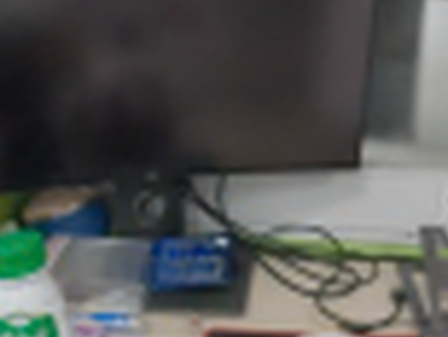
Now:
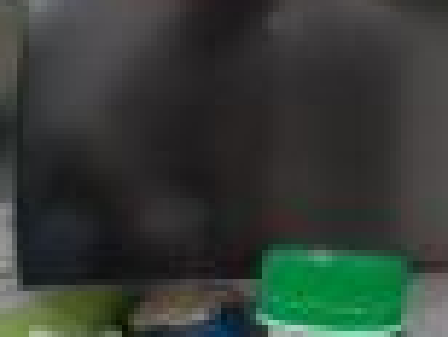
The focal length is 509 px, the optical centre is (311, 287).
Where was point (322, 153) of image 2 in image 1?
[149, 91]
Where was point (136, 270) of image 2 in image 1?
[20, 182]
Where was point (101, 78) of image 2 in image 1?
out of view
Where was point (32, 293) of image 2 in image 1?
out of view
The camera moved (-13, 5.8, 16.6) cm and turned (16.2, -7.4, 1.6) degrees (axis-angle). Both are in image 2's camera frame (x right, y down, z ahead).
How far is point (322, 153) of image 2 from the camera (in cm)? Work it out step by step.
Match in image 1: (149, 91)
Lens distortion: too large to triangulate
Depth by eye ~ 44.9 cm
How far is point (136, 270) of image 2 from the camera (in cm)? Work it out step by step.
Match in image 1: (20, 182)
Lens distortion: too large to triangulate
Depth by eye ~ 43.3 cm
